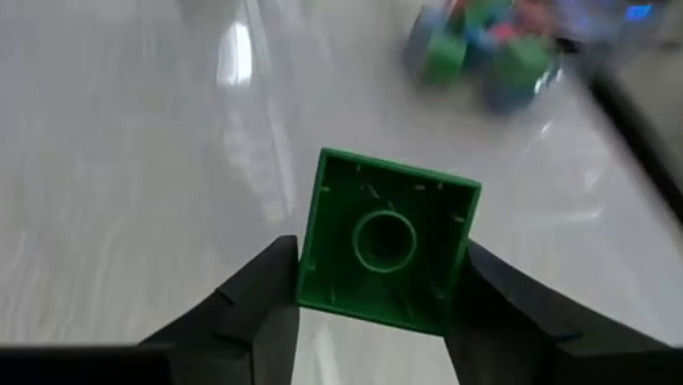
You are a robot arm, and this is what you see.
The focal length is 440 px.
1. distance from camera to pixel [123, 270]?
0.239 meters
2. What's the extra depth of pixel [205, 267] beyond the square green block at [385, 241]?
0.156 meters
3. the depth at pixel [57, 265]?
0.230 meters
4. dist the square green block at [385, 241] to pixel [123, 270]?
0.196 meters
